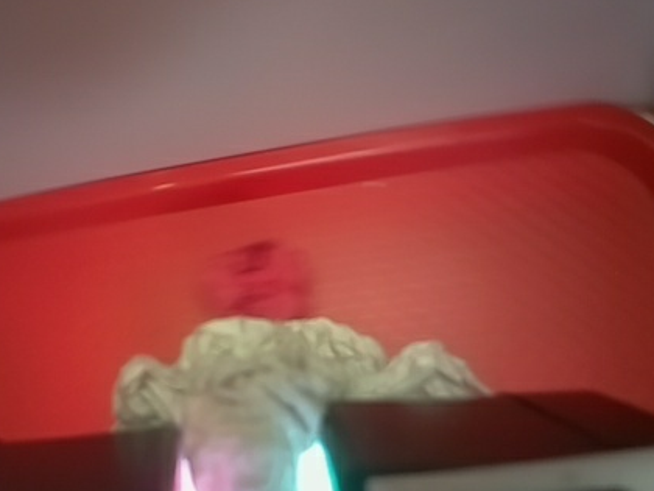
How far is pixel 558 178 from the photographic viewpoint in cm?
26.6

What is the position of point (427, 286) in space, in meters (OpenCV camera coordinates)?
(0.048, 0.019, 0.253)

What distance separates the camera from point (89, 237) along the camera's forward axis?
25.3cm

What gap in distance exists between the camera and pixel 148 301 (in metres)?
0.25

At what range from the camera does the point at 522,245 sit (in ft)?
0.85

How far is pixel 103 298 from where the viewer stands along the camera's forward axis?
246 millimetres

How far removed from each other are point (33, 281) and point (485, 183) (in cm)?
23.4

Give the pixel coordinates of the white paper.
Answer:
(279, 368)

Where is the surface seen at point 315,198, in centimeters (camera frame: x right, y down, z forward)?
(-0.5, -2.3, 26.1)

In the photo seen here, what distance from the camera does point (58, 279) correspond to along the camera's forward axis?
0.811ft

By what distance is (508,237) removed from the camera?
10.21 inches

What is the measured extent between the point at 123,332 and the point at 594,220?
0.24m

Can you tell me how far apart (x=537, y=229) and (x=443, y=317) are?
0.06 m

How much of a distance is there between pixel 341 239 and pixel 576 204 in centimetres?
11.6

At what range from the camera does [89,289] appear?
0.25 metres
